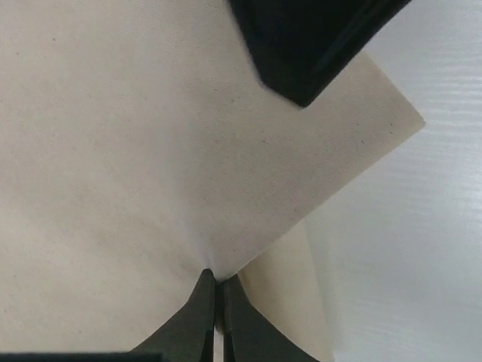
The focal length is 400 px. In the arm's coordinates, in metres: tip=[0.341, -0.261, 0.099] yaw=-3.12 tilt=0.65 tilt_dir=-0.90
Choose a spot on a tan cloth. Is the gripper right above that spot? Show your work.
Tan cloth: at (118, 154)
Going straight down, the gripper lands at: (247, 258)
Offset right in the image ~ -0.067 m
Offset up in the image ~ 0.039 m
Image right, in the arm's axes = (cos(yaw), sin(yaw)) = (cos(-3.12), sin(-3.12)) = (-1.000, -0.022)
Image up, in the arm's axes = (-sin(yaw), cos(yaw)) = (0.022, -1.000)
Move = offset right * image right + offset up * image up = -0.067 * (-1.000, -0.022) + 0.039 * (0.022, -1.000) = (0.068, -0.038) m
Target = tip + move = (0.341, -0.261) + (0.068, -0.038) = (0.409, -0.299) m
Length of the move = sqrt(0.068**2 + (-0.038)**2) = 0.078 m
Lined up (within 0.02 m)? 0.078 >= 0.02, so no
